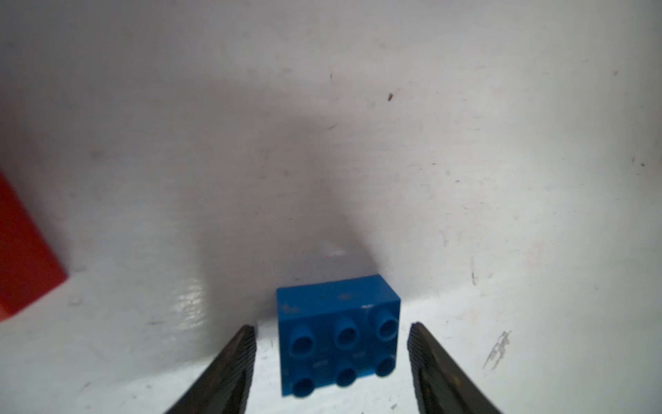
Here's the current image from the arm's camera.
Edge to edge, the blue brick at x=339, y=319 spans 4.4 cm.
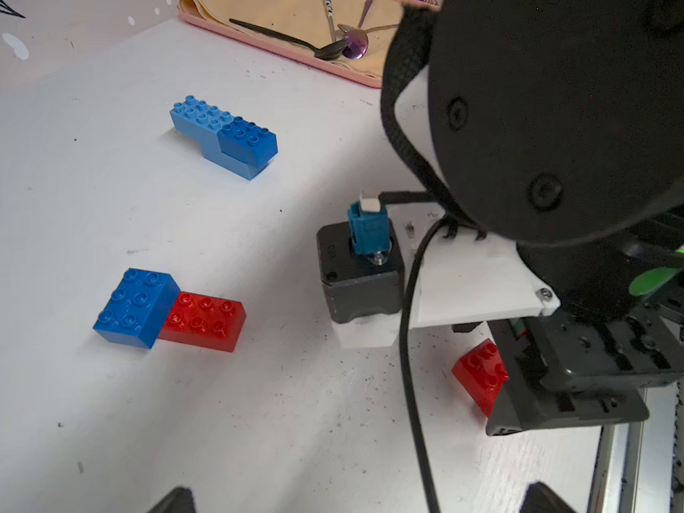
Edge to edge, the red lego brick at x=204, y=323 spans 3.5 cm.
